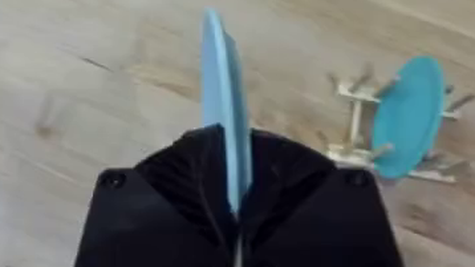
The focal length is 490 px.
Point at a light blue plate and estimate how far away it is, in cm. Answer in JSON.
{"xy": [406, 124], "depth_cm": 43.3}
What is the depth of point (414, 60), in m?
0.45
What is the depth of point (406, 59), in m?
0.53
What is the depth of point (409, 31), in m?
0.54
